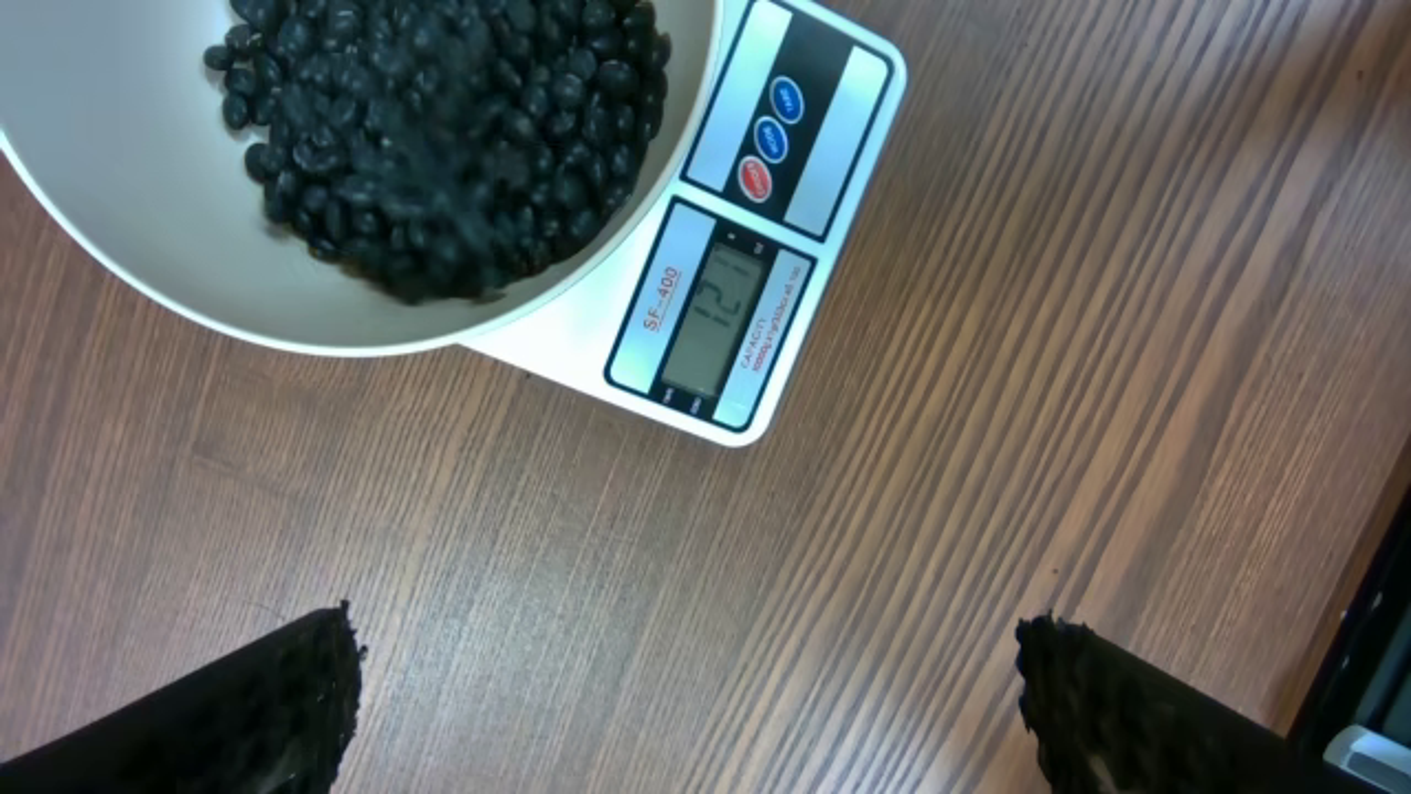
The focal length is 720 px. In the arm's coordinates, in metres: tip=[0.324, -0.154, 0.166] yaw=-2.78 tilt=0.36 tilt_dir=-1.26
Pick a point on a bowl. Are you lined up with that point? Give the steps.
Bowl: at (124, 153)
Where the gripper would land: (695, 445)
Error right in the image ≈ -0.147 m
Error up in the image ≈ 0.087 m
Image right, in the arm's axes = (cos(yaw), sin(yaw)) = (cos(-2.78), sin(-2.78)) = (-0.935, -0.354)
Image up, in the arm's axes = (-sin(yaw), cos(yaw)) = (0.354, -0.935)
Move = error right × image right + error up × image up = -0.147 × (-0.935, -0.354) + 0.087 × (0.354, -0.935) = (0.168, -0.029) m
Goal = tip + move = (0.324, -0.154) + (0.168, -0.029) = (0.492, -0.183) m
Length of the move = √(0.168² + (-0.029)²) = 0.170 m
Lined up (within 0.02 m)? 0.170 ≥ 0.02, so no
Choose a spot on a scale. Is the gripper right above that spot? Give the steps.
Scale: at (708, 287)
Where the gripper would land: (695, 445)
Error right in the image ≈ 0.004 m
Error up in the image ≈ 0.058 m
Image right, in the arm's axes = (cos(yaw), sin(yaw)) = (cos(-2.78), sin(-2.78)) = (-0.935, -0.354)
Image up, in the arm's axes = (-sin(yaw), cos(yaw)) = (0.354, -0.935)
Move = error right × image right + error up × image up = 0.004 × (-0.935, -0.354) + 0.058 × (0.354, -0.935) = (0.017, -0.056) m
Goal = tip + move = (0.324, -0.154) + (0.017, -0.056) = (0.341, -0.210) m
Length of the move = √(0.017² + (-0.056)²) = 0.059 m
Lined up (within 0.02 m)? 0.059 ≥ 0.02, so no
